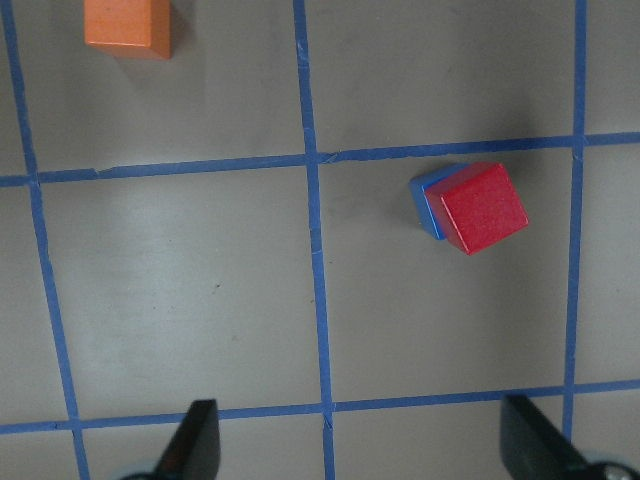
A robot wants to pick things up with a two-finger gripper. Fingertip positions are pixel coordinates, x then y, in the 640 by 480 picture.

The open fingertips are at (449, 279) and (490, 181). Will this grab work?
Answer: No

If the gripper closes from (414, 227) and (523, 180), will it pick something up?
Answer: Yes

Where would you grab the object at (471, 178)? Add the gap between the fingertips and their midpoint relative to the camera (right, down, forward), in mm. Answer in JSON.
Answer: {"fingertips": [[448, 254], [488, 154]], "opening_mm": 81, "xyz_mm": [111, -27, 354]}

